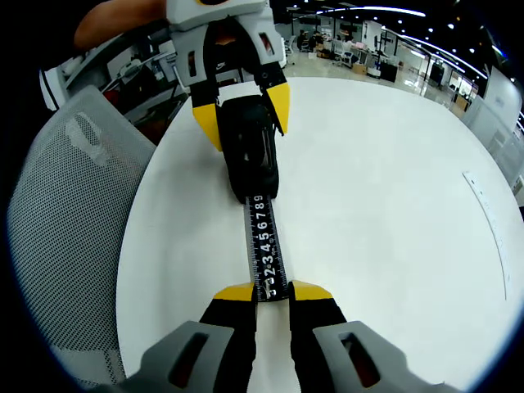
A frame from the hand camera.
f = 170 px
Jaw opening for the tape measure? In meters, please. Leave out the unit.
0.023
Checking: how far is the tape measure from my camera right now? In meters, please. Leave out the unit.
0.119
